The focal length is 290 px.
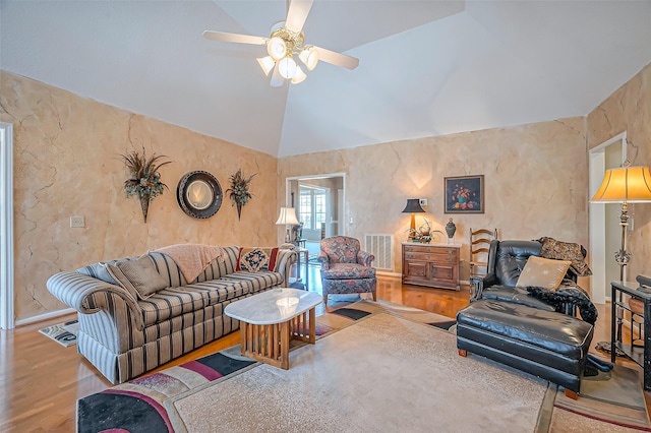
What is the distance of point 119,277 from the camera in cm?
245

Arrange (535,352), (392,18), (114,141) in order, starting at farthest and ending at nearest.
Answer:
(114,141), (392,18), (535,352)

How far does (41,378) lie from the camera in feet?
7.24

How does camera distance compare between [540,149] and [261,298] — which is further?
[540,149]

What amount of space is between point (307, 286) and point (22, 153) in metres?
4.03

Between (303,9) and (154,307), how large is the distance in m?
2.60

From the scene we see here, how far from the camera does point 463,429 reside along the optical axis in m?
1.67

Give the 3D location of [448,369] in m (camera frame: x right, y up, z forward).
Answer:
(0.97, -1.21, 2.31)

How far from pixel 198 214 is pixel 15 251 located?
234cm

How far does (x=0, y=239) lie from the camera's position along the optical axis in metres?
3.16

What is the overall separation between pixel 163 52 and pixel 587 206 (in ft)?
20.3

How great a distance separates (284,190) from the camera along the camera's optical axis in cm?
709

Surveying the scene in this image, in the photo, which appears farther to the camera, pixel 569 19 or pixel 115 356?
pixel 569 19

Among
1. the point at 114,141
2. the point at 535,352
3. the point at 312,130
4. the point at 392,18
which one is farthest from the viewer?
the point at 312,130

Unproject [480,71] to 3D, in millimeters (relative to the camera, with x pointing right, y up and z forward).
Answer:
(2099, 1962, 3938)

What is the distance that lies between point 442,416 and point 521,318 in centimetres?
99

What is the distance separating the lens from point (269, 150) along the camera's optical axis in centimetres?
674

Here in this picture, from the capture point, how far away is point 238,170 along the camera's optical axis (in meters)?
6.00

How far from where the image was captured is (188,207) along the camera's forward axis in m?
5.05

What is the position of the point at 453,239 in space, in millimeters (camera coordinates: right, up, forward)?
(2281, -409, 5199)

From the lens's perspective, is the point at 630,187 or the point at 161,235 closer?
the point at 630,187

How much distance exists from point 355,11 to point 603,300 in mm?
5021

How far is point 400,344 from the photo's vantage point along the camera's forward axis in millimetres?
2750
